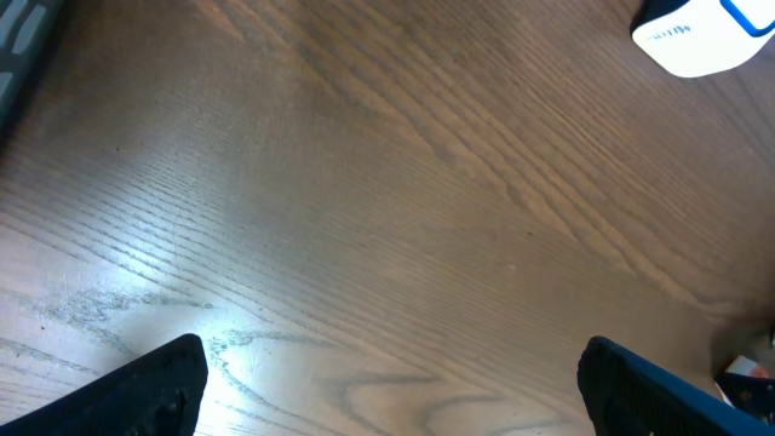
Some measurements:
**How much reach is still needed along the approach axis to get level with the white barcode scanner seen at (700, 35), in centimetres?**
about 28.3 cm

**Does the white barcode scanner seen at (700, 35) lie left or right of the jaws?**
right

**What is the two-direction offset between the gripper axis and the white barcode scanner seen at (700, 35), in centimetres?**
right by 25.4 cm, up by 6.7 cm

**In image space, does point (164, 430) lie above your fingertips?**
no

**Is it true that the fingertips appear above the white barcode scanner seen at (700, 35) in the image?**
no

